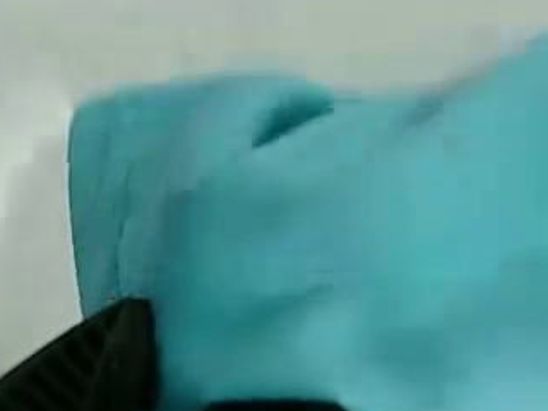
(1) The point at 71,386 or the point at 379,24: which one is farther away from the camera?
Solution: The point at 379,24.
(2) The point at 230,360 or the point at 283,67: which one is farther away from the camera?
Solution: The point at 283,67.
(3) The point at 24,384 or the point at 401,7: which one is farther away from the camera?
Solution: The point at 401,7.
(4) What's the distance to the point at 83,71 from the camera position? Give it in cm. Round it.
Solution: 23 cm.
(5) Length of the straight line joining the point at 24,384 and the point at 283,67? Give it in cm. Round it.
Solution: 15 cm.
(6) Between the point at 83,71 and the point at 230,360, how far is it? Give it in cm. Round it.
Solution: 14 cm.
